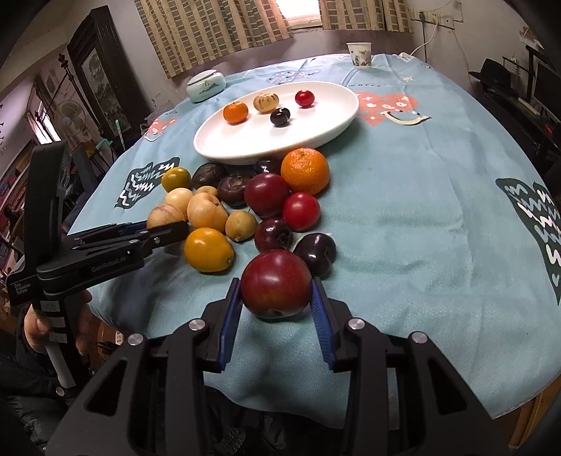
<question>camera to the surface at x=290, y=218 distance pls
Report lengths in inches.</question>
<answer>about 6.8 in</answer>
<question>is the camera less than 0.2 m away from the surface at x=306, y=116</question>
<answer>no</answer>
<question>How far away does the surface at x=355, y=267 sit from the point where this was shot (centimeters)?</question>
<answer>about 14.8 cm</answer>
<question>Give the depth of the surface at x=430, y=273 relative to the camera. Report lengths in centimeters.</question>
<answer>about 12.2 cm</answer>
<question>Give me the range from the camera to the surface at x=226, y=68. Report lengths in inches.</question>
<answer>about 42.7 in</answer>
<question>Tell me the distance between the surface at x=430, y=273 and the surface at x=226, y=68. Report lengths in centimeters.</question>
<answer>about 150.8 cm</answer>
